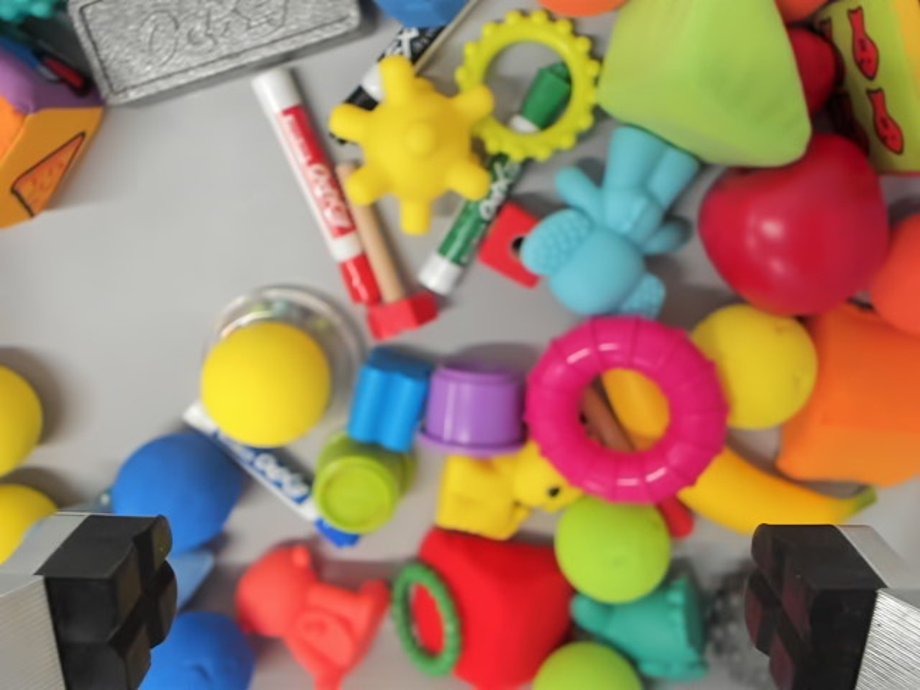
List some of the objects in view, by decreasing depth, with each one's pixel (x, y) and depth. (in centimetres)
1. blue ball: [201, 650], 38.3 cm
2. yellow banana: [733, 493], 38.3 cm
3. blue ball: [186, 479], 37.6 cm
4. red toy hammer: [398, 312], 36.4 cm
5. purple cup: [473, 410], 36.0 cm
6. yellow ball: [266, 384], 34.7 cm
7. red marker: [276, 89], 34.7 cm
8. yellow ball: [766, 365], 34.1 cm
9. light blue plush toy: [592, 253], 33.7 cm
10. green marker: [549, 91], 33.6 cm
11. silver metal eraser: [137, 51], 33.5 cm
12. pink ring toy: [696, 433], 33.5 cm
13. red apple: [817, 59], 32.4 cm
14. red apple: [808, 235], 31.0 cm
15. yellow spiky toy: [417, 145], 30.1 cm

